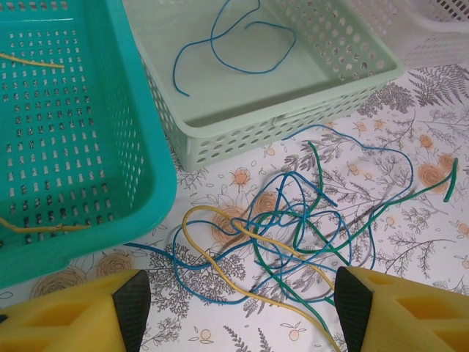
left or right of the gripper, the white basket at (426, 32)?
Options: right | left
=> right
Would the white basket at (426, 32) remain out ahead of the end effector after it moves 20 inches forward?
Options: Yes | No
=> No
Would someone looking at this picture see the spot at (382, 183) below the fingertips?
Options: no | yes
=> no
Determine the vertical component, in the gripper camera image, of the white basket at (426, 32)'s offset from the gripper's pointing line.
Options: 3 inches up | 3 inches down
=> 3 inches up
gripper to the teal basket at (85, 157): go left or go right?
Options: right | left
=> left
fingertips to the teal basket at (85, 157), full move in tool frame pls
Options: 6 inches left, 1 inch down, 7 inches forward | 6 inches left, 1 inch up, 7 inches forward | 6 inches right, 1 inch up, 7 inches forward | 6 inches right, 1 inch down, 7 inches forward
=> 6 inches left, 1 inch down, 7 inches forward
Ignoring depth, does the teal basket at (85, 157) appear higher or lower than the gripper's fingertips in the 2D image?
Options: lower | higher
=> higher
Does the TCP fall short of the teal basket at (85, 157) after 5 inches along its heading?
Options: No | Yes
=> Yes
